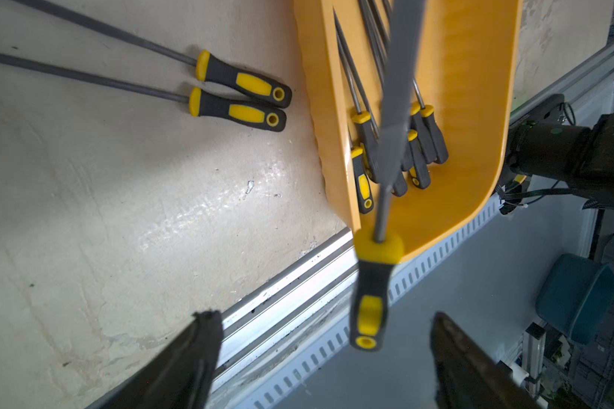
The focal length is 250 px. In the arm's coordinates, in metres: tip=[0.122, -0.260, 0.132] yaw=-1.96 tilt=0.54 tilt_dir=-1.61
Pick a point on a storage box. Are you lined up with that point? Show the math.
Storage box: at (470, 32)
Spot straight below the gripper: (252, 211)
Offset right in the image ≈ 0.185 m
Offset up in the image ≈ 0.130 m
Image right, in the arm's axes = (cos(yaw), sin(yaw)) = (cos(-1.96), sin(-1.96)) = (-0.379, -0.925)
Image up, in the arm's axes = (-sin(yaw), cos(yaw)) = (0.925, -0.379)
Move = offset right * image right + offset up * image up = 0.185 * (-0.379, -0.925) + 0.130 * (0.925, -0.379) = (0.050, -0.220) m
Goal = tip + move = (0.122, -0.260) + (0.050, -0.220) = (0.172, -0.480) m
Length of the move = sqrt(0.050^2 + (-0.220)^2) = 0.226 m
Lined up (within 0.02 m)? 0.226 >= 0.02, so no
